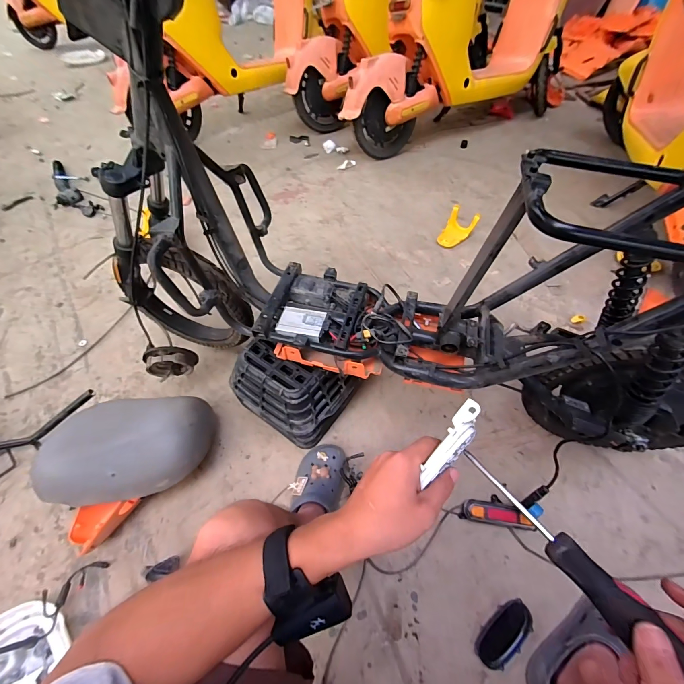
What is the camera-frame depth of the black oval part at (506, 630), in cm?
63.2
